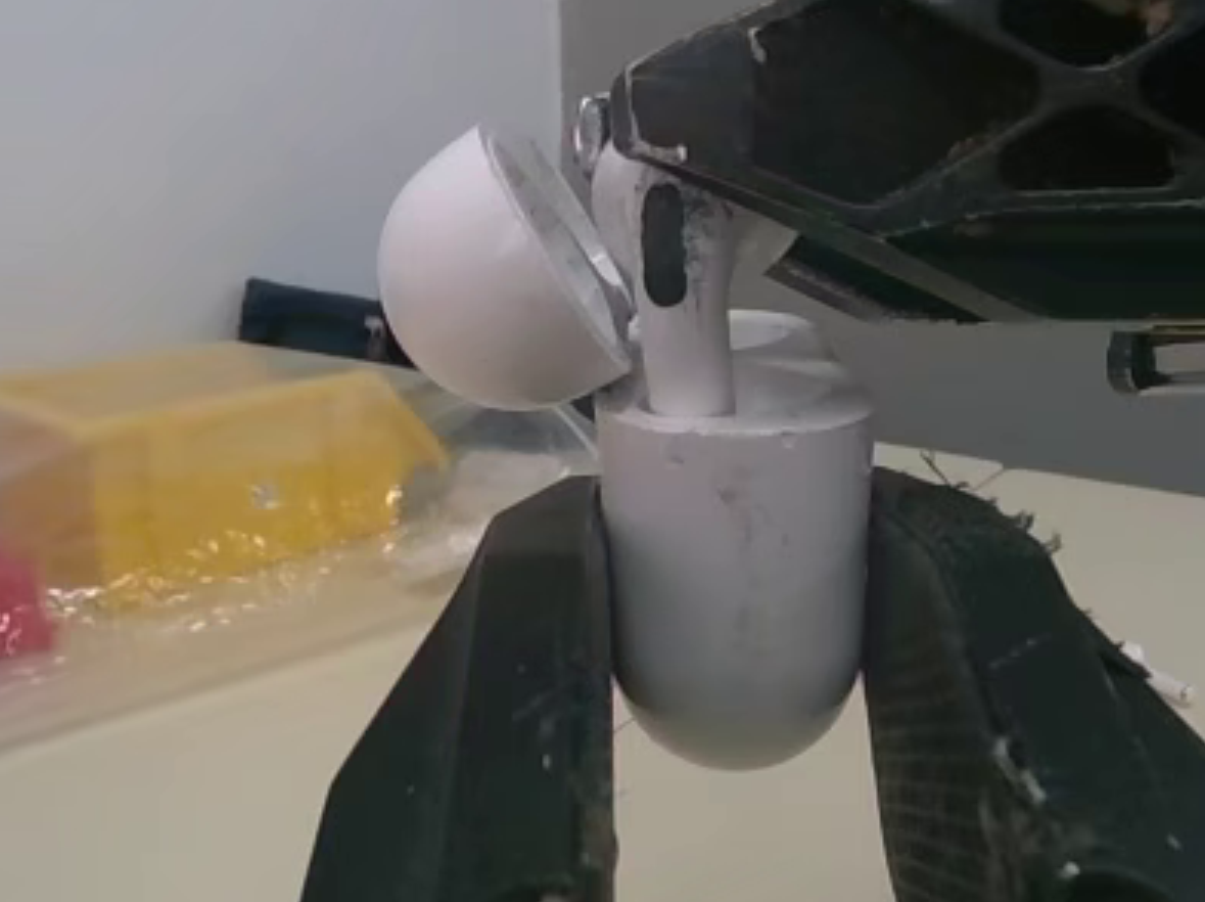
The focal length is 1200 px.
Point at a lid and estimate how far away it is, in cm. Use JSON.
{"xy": [489, 268], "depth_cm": 8.0}
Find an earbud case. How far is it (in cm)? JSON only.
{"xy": [731, 581], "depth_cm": 8.1}
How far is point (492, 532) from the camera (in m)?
0.087
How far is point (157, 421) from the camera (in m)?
0.481
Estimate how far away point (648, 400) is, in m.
0.082
